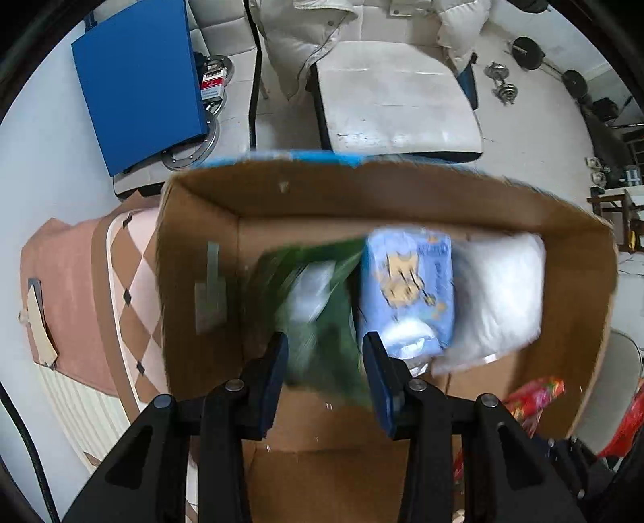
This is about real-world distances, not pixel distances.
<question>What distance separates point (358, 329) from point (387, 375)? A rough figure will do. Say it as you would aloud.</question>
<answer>Nine centimetres.</answer>
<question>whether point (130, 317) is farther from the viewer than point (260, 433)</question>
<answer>Yes.</answer>
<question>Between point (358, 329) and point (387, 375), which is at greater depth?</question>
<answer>Point (358, 329).</answer>
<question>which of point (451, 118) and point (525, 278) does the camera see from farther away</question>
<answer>Point (451, 118).</answer>
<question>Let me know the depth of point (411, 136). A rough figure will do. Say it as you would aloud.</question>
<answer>Forty-eight centimetres.</answer>
